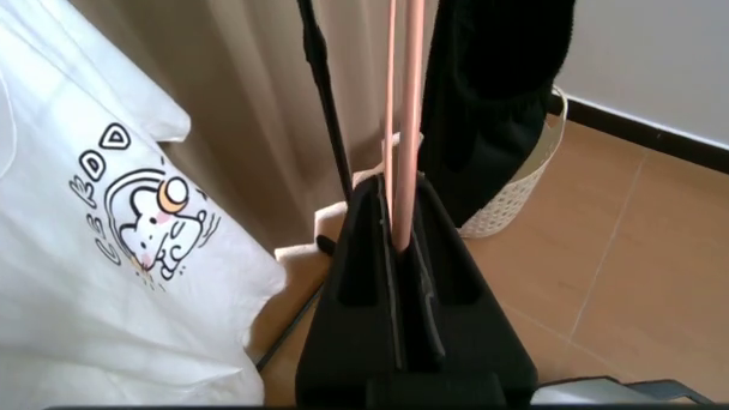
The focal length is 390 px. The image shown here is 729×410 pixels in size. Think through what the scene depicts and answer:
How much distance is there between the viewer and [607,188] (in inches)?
52.72

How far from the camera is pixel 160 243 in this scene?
547mm

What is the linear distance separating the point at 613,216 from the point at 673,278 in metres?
0.243

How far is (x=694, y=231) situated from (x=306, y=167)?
121.6cm

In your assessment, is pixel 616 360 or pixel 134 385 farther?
pixel 616 360

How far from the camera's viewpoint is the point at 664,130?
4.464 feet

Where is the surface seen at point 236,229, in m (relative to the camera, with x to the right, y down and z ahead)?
(-0.227, 0.043, 0.693)

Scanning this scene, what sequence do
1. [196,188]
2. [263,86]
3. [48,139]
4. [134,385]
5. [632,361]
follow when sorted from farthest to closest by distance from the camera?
[632,361], [263,86], [196,188], [48,139], [134,385]

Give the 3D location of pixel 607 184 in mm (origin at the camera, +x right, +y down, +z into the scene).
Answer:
(838, -73, 1352)

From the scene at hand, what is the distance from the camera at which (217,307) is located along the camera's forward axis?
28.18 inches

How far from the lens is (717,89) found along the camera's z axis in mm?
1196

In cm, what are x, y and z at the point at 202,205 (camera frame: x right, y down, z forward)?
(-24.9, 0.0, 59.7)

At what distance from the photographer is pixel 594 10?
123.8 cm

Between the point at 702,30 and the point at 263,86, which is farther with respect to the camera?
the point at 702,30

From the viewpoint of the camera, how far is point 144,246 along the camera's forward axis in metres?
0.515

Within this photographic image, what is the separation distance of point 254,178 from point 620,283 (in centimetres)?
108.1

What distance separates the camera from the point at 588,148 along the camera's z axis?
1.454 metres

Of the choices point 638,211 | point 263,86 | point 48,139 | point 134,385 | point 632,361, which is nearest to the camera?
point 134,385

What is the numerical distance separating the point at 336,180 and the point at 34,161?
3.172ft

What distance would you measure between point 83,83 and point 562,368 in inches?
46.52

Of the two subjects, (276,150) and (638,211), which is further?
(638,211)

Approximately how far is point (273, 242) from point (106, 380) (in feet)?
3.173

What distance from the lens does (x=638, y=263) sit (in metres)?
1.175
